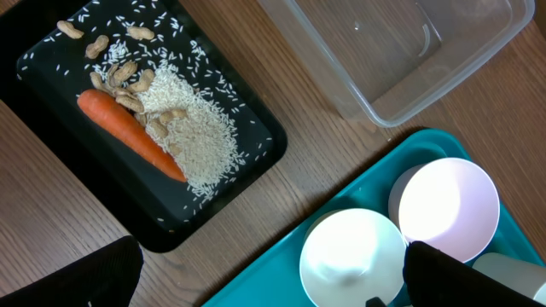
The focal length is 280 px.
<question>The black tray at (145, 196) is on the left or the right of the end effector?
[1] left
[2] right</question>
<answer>1</answer>
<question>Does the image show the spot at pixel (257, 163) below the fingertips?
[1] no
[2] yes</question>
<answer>1</answer>
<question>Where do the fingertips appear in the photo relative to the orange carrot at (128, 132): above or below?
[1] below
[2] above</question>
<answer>1</answer>
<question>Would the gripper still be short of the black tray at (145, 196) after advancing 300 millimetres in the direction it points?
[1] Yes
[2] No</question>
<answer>2</answer>
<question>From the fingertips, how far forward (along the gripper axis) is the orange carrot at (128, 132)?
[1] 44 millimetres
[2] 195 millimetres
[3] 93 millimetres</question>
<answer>2</answer>
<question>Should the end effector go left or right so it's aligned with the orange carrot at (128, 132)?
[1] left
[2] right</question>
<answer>1</answer>
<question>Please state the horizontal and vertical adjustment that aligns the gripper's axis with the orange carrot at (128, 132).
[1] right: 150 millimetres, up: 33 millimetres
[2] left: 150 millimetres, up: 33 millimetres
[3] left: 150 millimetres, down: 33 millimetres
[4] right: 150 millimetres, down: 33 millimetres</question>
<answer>3</answer>
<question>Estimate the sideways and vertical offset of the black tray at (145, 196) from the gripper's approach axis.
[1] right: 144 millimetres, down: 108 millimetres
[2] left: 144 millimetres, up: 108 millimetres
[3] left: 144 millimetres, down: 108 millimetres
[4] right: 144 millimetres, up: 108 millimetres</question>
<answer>3</answer>
